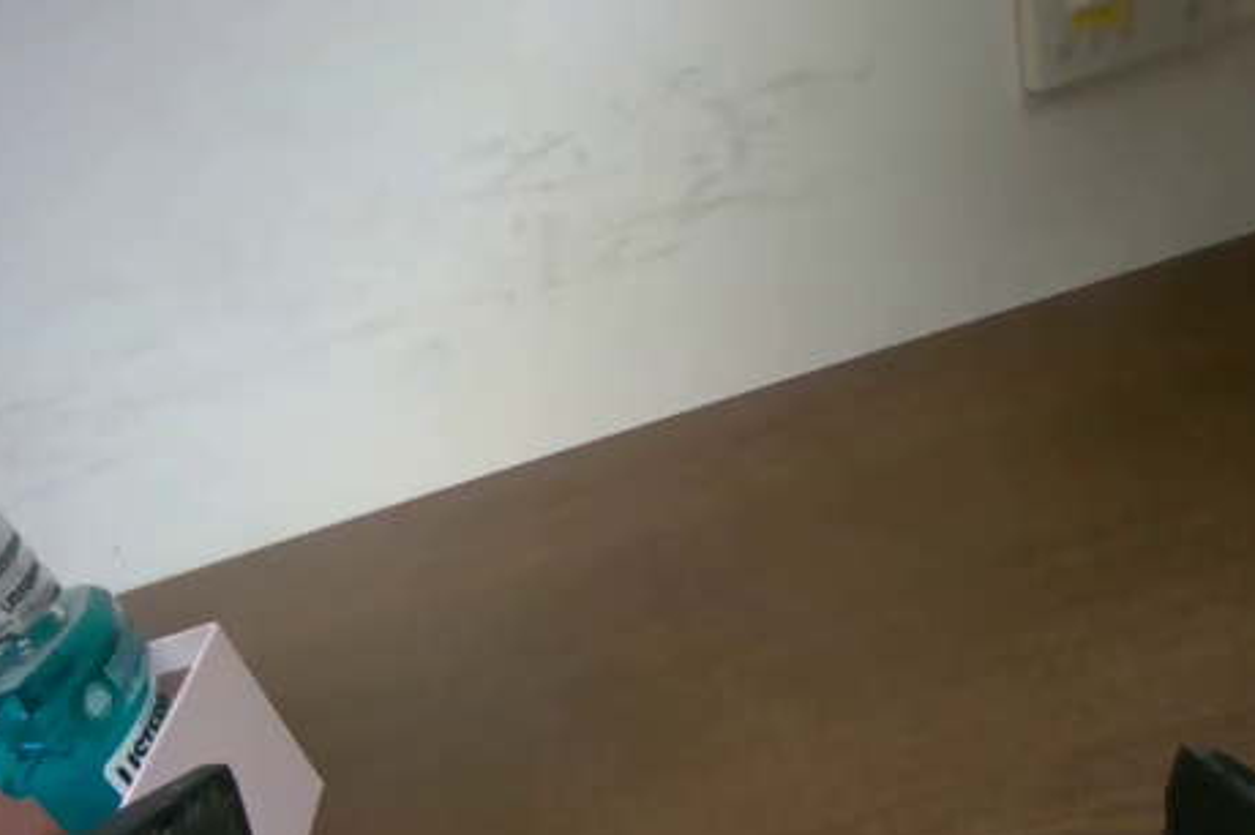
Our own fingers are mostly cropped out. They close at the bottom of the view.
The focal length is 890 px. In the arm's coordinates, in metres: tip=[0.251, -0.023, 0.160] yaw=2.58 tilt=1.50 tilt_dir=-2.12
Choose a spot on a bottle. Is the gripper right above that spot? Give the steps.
Bottle: at (64, 708)
Spot straight below the gripper: below the picture
Offset right in the picture ≈ -0.205 m
Offset up in the picture ≈ 0.133 m
Picture right, in the arm's axes = (cos(yaw), sin(yaw)) = (cos(2.58), sin(2.58)) = (-0.846, 0.533)
Picture up, in the arm's axes = (-sin(yaw), cos(yaw)) = (-0.533, -0.846)
Move = offset right × picture right + offset up × picture up = -0.205 × (-0.846, 0.533) + 0.133 × (-0.533, -0.846) = (0.103, -0.222) m
New position = tip + move = (0.251, -0.023) + (0.103, -0.222) = (0.354, -0.245) m
Length of the move = √(0.103² + (-0.222)²) = 0.245 m
Lined up (within 0.02 m)? 0.245 ≥ 0.02, so no
